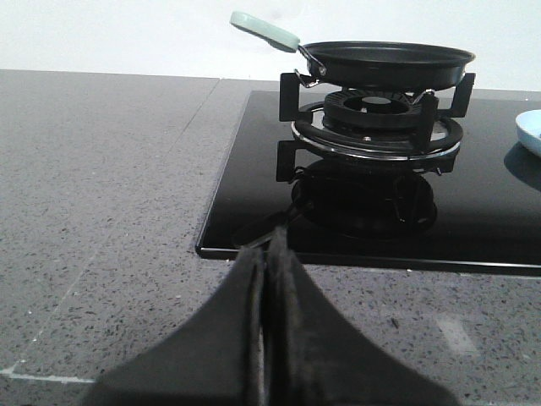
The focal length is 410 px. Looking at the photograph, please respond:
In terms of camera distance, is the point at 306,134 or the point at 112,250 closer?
the point at 112,250

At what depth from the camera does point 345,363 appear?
0.07m

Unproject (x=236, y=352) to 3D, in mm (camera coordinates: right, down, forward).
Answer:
(-6, 27, 66)

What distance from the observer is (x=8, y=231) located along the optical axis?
0.27 meters

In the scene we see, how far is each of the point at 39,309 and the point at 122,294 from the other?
0.130 feet

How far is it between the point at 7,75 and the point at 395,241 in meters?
0.69

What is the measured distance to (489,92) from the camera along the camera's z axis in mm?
679

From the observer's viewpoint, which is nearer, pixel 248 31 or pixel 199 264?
pixel 199 264

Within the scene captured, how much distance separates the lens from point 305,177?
1.148 ft

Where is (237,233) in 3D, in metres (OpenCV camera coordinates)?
(-0.022, 0.032, 0.271)

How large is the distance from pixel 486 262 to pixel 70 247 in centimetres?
25.3

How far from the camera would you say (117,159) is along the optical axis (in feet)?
1.26

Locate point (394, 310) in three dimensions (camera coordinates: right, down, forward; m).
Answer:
(0.063, 0.065, 0.215)

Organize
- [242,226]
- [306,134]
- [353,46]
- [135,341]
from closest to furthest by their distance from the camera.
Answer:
[135,341] < [242,226] < [306,134] < [353,46]

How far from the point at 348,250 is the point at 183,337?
0.20 metres

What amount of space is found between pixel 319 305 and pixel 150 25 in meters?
0.68

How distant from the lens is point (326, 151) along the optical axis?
39.5 cm

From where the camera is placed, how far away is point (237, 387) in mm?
55

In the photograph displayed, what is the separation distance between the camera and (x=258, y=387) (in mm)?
76

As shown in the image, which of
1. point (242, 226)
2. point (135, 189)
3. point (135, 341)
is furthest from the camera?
point (135, 189)

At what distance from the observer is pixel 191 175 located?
35.7 cm

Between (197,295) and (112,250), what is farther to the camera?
(112,250)

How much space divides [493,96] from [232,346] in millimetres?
704
